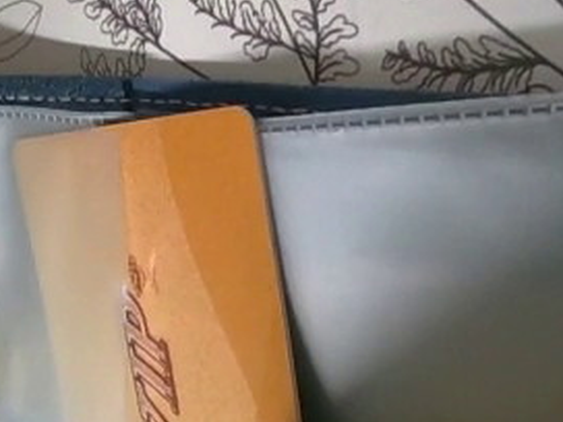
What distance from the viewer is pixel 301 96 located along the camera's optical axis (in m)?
0.096

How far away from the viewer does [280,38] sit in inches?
3.80

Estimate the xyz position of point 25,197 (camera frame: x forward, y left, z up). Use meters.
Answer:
(0.125, 0.039, 0.002)

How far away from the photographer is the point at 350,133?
89mm

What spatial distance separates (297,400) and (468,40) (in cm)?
4.8

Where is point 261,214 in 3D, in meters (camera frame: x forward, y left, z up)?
(0.096, 0.002, 0.000)

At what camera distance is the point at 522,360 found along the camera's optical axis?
0.271 feet

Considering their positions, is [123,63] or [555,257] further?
[123,63]

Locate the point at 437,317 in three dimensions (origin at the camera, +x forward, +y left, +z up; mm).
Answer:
(88, -17, -11)

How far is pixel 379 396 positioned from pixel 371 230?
0.020 metres

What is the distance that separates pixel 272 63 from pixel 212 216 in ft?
0.066

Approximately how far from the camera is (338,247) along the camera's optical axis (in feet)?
0.307

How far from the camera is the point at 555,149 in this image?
0.246 feet

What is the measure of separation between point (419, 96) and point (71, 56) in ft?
0.205

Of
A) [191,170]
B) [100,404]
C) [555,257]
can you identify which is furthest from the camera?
[100,404]

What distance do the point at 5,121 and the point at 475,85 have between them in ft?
0.247

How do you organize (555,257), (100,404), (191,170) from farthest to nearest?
(100,404), (191,170), (555,257)

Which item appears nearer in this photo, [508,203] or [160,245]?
[508,203]

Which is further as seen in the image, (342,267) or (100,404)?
(100,404)

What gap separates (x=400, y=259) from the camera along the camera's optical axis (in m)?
0.089

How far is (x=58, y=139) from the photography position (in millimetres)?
114

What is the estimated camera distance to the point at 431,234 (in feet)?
0.282

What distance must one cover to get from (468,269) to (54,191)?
0.064 metres
